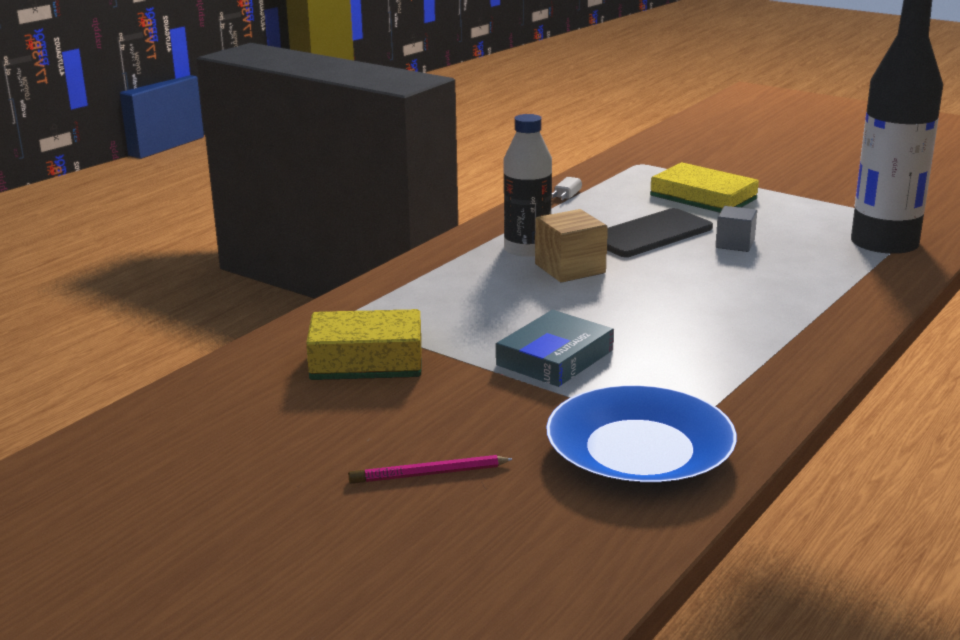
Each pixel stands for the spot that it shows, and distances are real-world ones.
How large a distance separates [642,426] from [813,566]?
1.00 metres

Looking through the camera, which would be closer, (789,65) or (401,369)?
(401,369)

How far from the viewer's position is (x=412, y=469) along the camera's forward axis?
1001 millimetres

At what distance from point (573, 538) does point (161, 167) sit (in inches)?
119.97

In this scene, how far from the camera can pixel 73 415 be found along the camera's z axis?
2398mm

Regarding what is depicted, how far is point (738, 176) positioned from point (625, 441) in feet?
2.08

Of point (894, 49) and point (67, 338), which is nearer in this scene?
point (894, 49)

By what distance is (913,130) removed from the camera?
4.414 ft

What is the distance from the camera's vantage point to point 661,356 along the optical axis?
1188 mm

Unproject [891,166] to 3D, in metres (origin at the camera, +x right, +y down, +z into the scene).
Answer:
(0.449, -0.168, 1.366)

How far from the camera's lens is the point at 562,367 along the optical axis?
1131mm

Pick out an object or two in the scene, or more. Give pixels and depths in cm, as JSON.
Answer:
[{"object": "pencil", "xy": [426, 468], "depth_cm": 100.2}]

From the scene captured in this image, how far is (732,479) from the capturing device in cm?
99.6

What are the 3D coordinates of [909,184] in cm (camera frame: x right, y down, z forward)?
(47.1, -14.9, 137.2)

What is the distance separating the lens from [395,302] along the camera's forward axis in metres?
1.31

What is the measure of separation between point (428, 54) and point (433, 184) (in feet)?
7.10

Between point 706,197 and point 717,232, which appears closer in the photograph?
point 717,232

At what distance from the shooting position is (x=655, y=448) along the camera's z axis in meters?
1.03
